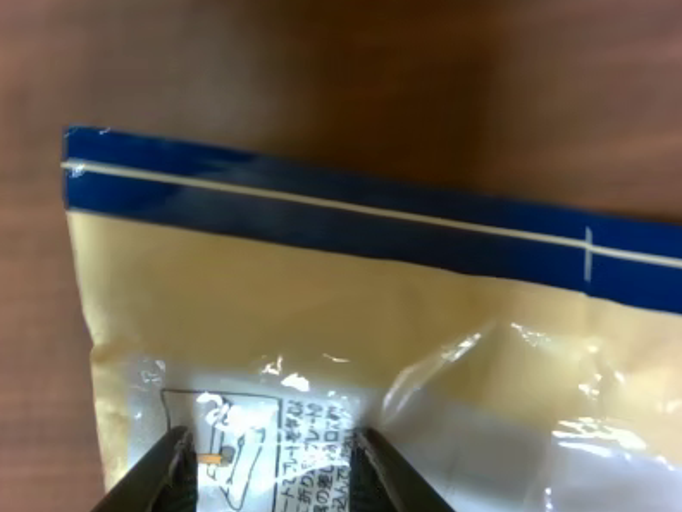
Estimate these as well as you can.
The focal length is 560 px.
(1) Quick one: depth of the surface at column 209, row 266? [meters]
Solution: 0.093m
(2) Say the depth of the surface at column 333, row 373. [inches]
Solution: 3.8in
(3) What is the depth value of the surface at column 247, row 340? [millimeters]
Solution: 95mm
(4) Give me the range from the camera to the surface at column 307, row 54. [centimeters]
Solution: 8.0cm
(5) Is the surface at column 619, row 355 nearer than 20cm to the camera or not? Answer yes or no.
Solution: Yes
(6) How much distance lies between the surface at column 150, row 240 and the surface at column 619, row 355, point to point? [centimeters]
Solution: 7.9cm
